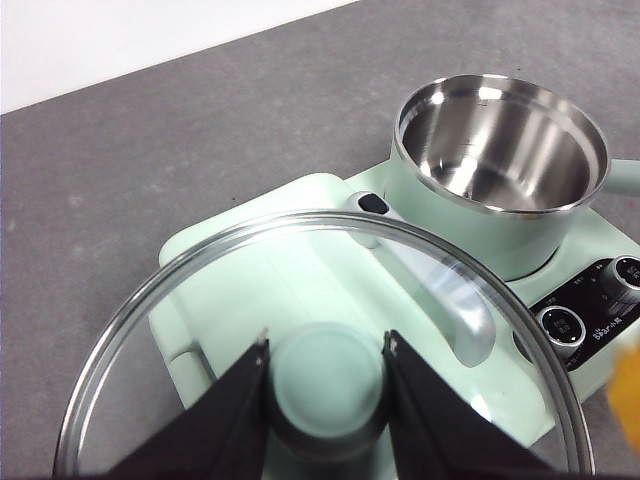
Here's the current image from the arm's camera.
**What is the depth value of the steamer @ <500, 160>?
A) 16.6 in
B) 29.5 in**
A

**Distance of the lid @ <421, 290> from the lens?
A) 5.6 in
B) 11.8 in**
B

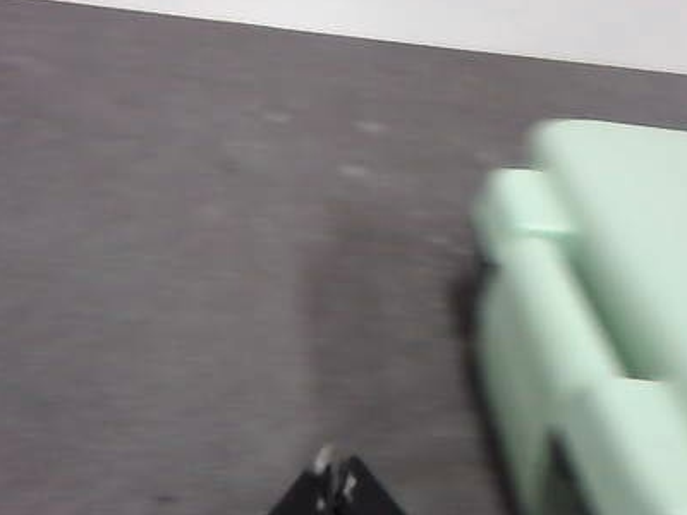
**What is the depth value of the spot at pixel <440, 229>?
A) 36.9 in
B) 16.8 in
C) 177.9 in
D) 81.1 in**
B

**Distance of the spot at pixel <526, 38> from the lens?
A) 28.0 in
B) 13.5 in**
A

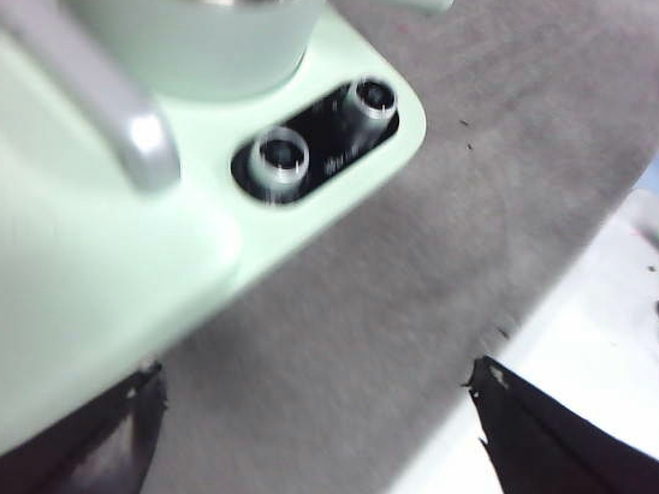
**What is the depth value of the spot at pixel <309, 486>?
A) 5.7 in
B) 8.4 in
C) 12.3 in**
C

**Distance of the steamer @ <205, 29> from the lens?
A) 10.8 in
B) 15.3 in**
A

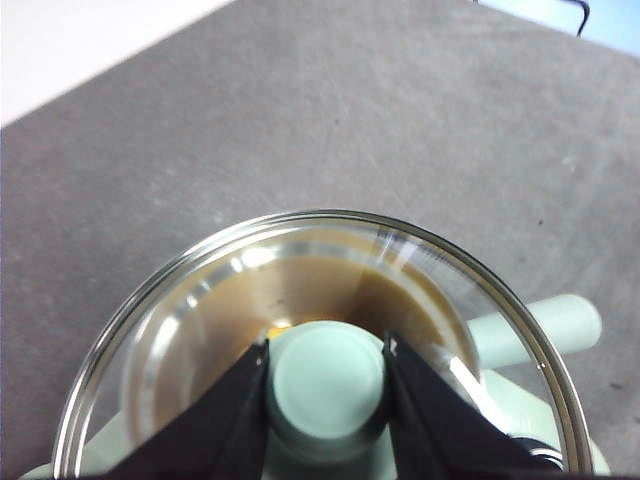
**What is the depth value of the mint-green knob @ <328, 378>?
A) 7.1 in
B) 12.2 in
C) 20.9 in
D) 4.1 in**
D

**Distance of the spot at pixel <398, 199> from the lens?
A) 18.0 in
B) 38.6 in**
A

